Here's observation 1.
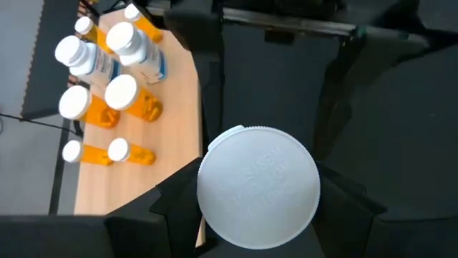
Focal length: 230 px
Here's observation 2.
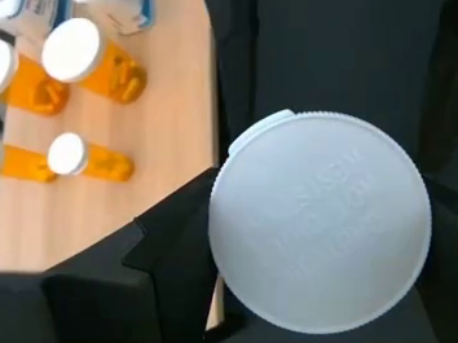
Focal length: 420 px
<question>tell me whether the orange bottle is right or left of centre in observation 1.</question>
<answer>Left</answer>
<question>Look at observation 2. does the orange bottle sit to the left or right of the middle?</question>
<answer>Left</answer>
